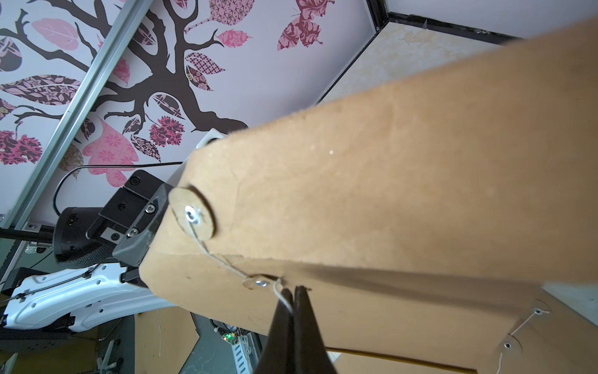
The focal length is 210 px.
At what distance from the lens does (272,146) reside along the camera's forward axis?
6.2cm

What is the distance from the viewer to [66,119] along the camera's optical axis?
0.427 m

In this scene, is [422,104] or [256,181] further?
[256,181]

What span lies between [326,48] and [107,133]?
62.1 centimetres

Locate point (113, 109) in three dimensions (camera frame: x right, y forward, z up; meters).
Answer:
(-0.411, 0.482, 0.152)

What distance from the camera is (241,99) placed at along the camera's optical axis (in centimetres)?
60.2

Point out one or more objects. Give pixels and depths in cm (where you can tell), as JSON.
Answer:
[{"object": "body button", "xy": [261, 284]}, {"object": "string", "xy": [235, 269]}, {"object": "flap button", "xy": [192, 215], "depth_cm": 9.2}]

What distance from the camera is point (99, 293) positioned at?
0.905ft

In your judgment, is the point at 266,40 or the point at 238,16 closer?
the point at 238,16

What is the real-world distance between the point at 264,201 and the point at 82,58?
0.578m

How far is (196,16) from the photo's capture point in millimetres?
454

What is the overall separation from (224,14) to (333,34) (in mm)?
313

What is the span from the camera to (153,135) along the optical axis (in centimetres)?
55.2

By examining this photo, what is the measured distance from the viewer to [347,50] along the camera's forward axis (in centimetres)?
66.0

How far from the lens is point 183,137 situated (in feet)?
1.931

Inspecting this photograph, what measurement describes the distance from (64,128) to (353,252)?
627 millimetres

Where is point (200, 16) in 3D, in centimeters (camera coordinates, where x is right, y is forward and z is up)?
(-20.0, 45.7, 33.2)

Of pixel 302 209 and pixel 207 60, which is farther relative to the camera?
pixel 207 60
